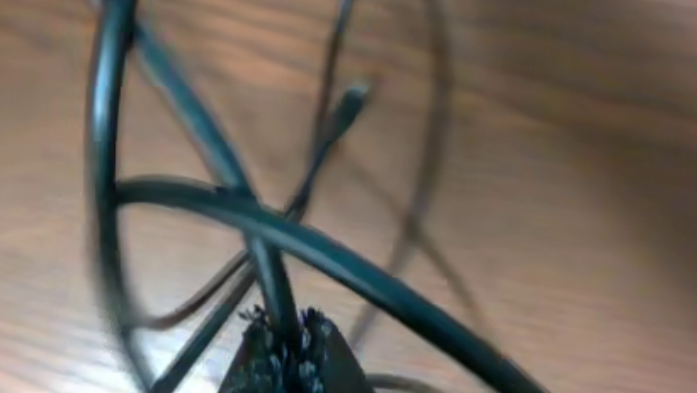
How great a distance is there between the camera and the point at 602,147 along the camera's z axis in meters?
0.294

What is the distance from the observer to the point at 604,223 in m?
0.289

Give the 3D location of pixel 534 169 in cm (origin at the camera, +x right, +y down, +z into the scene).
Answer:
(9.2, -1.4, 29.0)

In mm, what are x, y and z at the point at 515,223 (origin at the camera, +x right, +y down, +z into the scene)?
(82, 13, 286)

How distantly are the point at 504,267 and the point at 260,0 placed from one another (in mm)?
187

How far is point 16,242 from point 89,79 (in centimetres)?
9.4

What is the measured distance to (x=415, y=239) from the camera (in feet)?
0.926

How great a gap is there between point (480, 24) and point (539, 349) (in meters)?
0.166

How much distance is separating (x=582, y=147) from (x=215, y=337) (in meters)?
0.207

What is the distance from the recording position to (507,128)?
292 millimetres

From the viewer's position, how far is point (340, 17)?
11.60 inches

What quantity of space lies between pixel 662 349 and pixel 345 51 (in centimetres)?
21.1

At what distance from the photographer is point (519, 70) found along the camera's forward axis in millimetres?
297

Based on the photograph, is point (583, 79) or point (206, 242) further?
point (583, 79)

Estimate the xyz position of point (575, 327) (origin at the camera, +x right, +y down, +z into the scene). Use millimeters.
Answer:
(107, 62, 282)

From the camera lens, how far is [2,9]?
0.283 metres

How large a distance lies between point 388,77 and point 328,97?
0.108 feet

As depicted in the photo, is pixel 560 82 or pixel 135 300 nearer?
pixel 135 300

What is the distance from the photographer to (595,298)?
0.932 feet

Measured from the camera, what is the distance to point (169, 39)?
0.287 m
